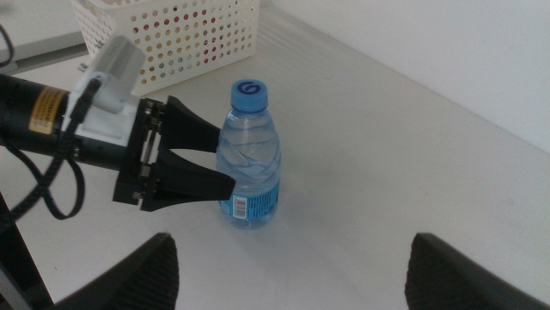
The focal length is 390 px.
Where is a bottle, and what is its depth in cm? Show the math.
Location: (250, 155)
Endpoints: (216, 155), (280, 150)
Span in the image = sqrt((280 - 216)**2 + (155 - 150)**2) = 64 px
Actual span ~ 5.9 cm
Distance = focal length * actual span / span in the image = 390 * 5.9 / 64 = 36.0 cm
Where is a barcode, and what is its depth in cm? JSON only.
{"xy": [242, 207], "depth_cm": 38.5}
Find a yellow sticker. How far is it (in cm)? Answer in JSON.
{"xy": [45, 112], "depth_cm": 27.6}
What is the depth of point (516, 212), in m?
0.463
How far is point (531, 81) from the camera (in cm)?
52.5
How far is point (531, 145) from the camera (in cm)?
55.5
